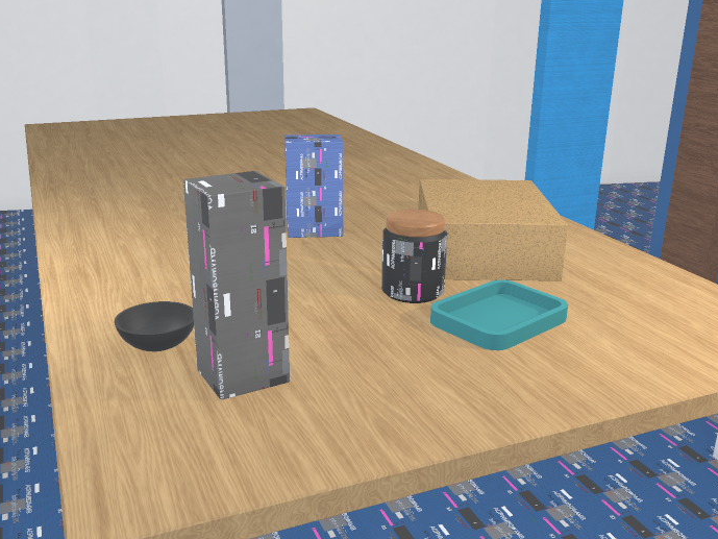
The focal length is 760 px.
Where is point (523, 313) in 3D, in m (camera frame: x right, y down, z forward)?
(0.204, 0.054, 0.941)

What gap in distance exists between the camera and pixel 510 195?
1155 millimetres

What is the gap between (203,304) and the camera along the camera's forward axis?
738 mm

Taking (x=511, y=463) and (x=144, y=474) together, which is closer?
(x=144, y=474)

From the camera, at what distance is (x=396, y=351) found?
2.778ft

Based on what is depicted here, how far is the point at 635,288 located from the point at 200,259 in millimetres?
609

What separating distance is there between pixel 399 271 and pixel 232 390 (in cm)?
29.7

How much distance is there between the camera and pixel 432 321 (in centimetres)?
91.0

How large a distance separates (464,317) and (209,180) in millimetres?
369

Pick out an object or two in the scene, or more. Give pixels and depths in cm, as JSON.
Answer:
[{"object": "box", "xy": [314, 185], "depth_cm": 118.6}, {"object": "jar", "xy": [414, 255], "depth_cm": 94.4}, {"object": "tray", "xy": [498, 314], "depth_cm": 93.7}]

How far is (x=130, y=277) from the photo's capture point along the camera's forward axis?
3.429 feet

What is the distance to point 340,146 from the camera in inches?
46.01

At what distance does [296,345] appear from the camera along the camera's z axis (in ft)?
2.815

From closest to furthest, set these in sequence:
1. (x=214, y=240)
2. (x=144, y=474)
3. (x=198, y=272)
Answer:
1. (x=144, y=474)
2. (x=214, y=240)
3. (x=198, y=272)

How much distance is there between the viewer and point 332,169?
118.0cm

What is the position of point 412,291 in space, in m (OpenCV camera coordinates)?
(0.067, 0.028, 0.961)

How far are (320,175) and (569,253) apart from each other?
0.399m

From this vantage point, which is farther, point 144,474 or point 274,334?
point 274,334
